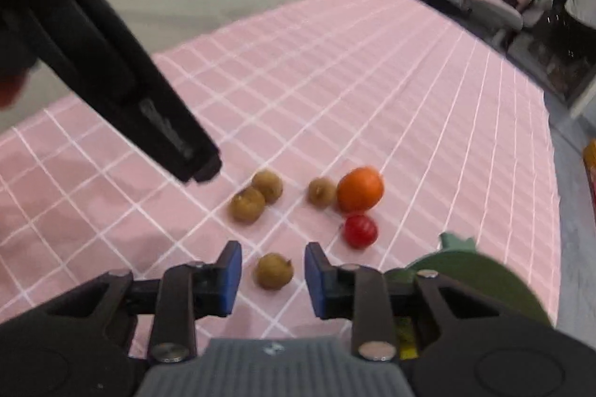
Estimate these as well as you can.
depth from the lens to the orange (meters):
0.303
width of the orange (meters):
0.043
